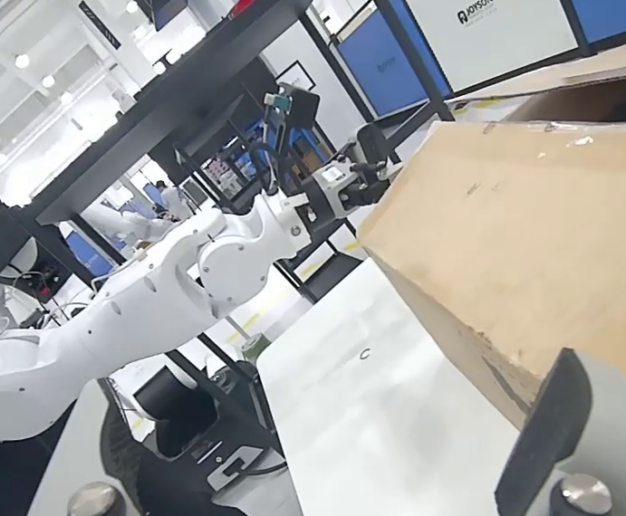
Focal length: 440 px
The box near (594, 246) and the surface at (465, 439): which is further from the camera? The surface at (465, 439), I'd say.
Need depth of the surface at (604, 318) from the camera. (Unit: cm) About 13.5 centimeters from the camera.
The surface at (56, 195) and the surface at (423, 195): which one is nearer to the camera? That would be the surface at (423, 195).
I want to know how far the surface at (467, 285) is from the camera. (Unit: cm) Maybe 21.1 centimeters.
